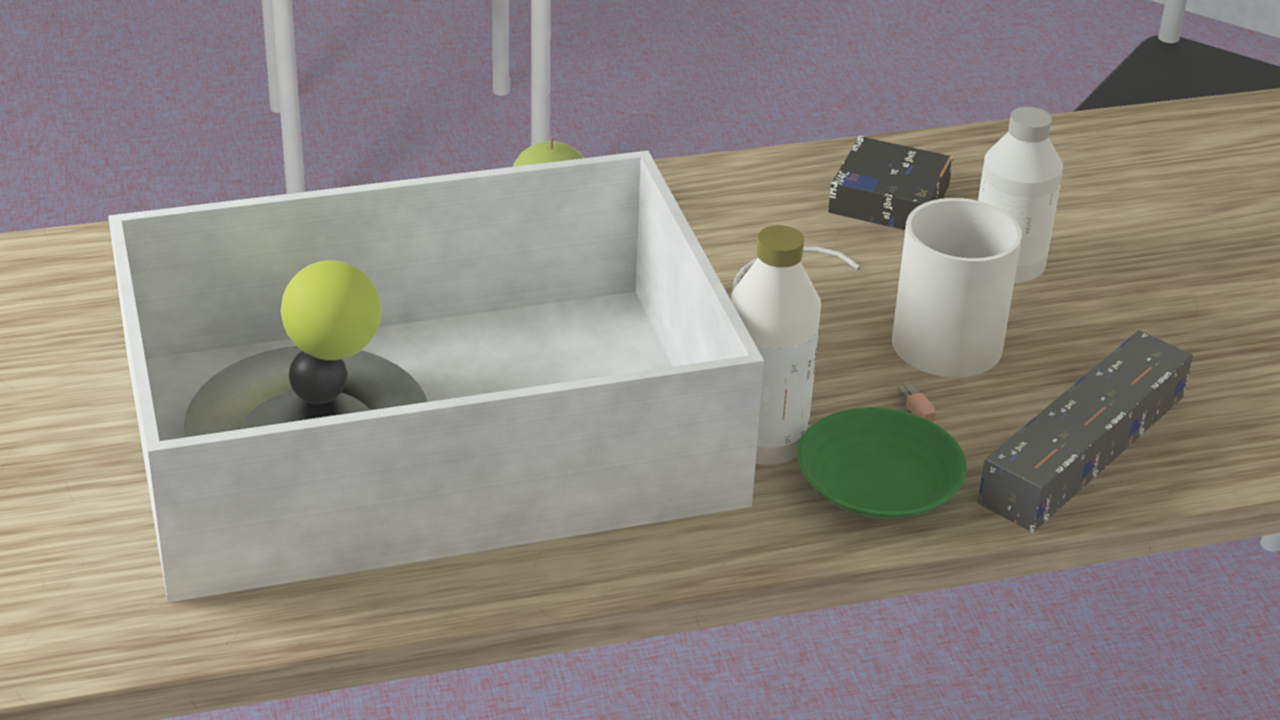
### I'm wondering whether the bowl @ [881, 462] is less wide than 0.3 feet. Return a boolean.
False

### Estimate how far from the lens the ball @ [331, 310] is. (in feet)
4.6 feet.

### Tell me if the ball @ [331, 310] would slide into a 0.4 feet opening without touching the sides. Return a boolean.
True

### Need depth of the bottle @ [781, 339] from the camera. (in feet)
4.6 feet.

